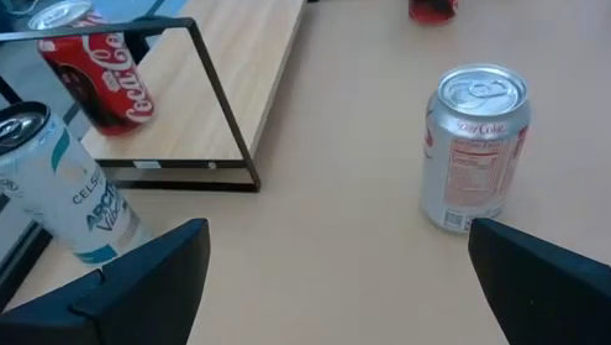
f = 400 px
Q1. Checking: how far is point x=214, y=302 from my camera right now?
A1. Close to 32 centimetres.

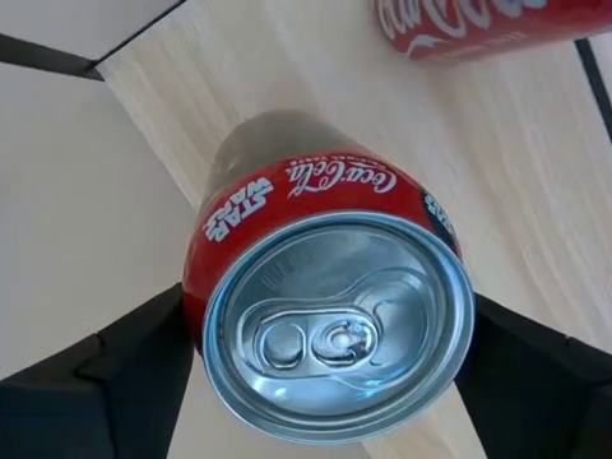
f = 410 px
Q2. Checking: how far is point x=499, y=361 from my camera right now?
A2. Close to 8 centimetres.

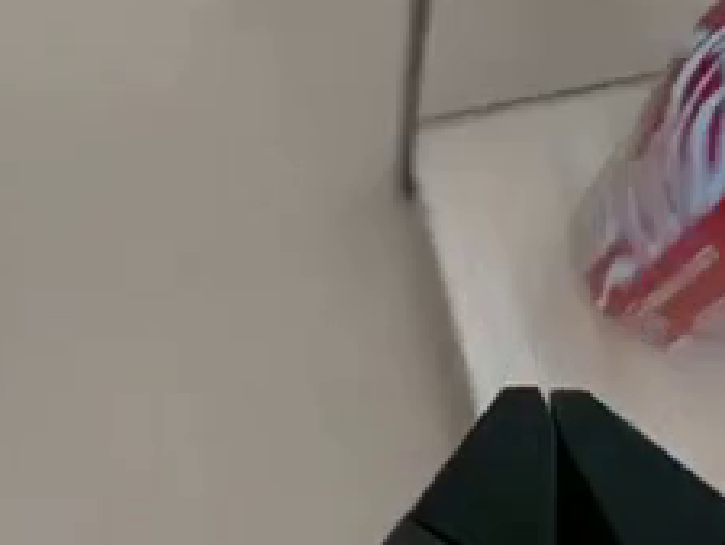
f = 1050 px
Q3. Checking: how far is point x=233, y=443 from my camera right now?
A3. Close to 33 centimetres.

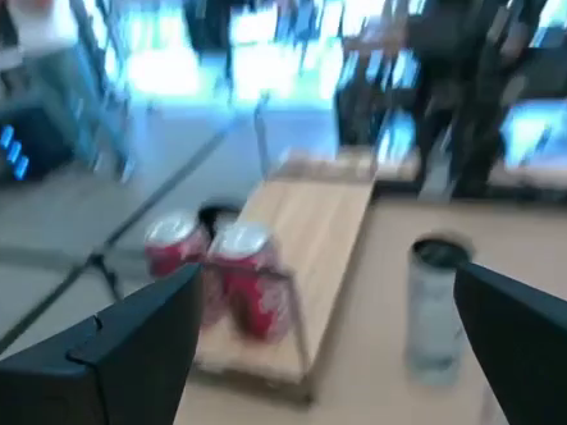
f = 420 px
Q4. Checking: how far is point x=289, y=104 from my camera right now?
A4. Close to 374 centimetres.

